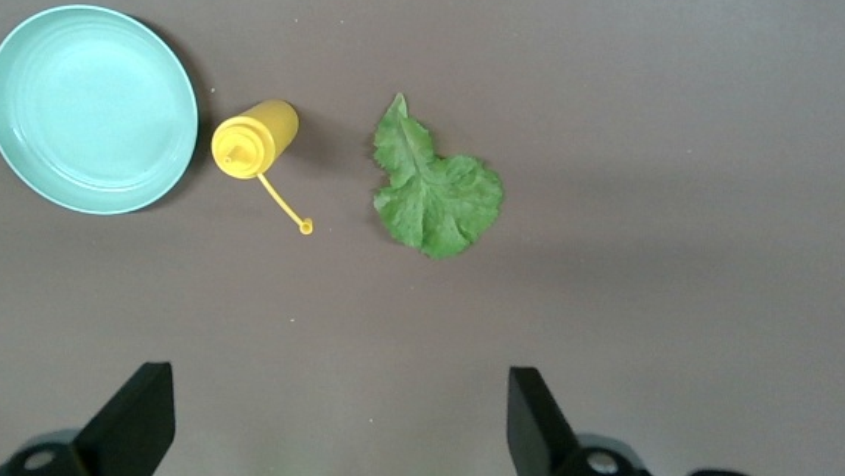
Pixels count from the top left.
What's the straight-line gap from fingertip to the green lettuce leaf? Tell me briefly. Around 41.4cm to the green lettuce leaf.
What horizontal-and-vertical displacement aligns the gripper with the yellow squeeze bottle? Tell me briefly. 8.2cm to the left and 5.3cm up, then it's aligned.
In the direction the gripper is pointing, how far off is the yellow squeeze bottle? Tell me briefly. About 25.6cm, forward only.
